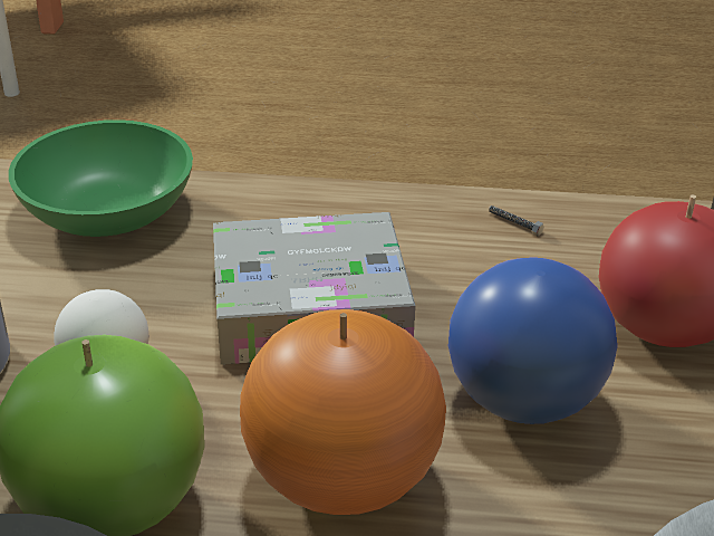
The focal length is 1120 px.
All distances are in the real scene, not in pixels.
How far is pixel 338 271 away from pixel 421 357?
10.6 cm

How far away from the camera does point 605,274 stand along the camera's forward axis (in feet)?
1.61

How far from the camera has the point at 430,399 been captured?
39.6cm

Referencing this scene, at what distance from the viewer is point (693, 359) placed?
498 millimetres

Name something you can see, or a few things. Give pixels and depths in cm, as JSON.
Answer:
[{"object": "bolt", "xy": [518, 220], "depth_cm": 57.7}, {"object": "ball", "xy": [532, 341], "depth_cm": 42.1}, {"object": "bowl", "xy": [102, 175], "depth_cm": 60.4}, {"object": "box", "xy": [305, 276], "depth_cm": 49.7}]

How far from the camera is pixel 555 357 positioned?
16.59 inches

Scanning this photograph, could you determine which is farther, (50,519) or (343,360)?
(343,360)

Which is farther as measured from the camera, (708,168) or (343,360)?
(708,168)

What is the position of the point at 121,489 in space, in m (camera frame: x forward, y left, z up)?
(0.372, 0.079, -0.074)

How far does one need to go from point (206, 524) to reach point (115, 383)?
0.07 metres

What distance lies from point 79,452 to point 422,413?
0.12 meters

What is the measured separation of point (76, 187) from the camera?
0.60 metres

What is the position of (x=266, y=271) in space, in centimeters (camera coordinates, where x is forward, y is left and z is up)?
(49.9, 4.1, -0.2)

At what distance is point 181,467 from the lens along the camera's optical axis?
0.39 meters

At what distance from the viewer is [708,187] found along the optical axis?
1.85 m

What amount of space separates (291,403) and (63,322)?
12.7 cm

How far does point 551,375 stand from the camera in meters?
0.42
